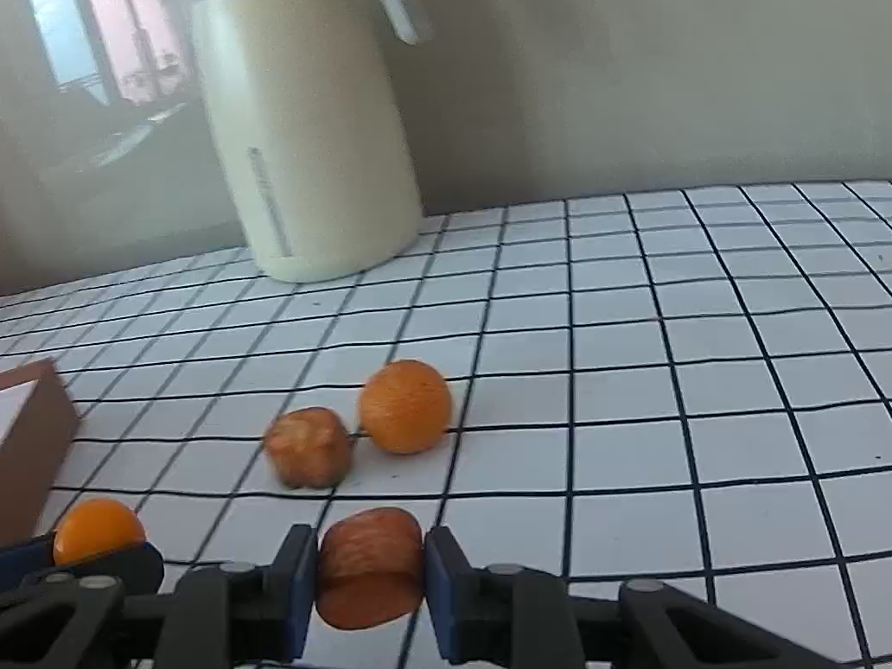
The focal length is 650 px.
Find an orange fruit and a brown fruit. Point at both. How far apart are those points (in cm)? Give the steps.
Orange fruit: pixel (408, 400), depth ≈ 25.0 cm
Brown fruit: pixel (307, 443), depth ≈ 25.4 cm
Difference across the image ≈ 4.3 cm
Depth difference = 25.4 - 25.0 = 0.4 cm
Straight-line distance = √(difference across the image² + depth difference²) = √(4.3² + 0.4²) = 4.3 cm
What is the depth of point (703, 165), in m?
0.443
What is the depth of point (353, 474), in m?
0.264
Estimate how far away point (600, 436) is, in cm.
24.4
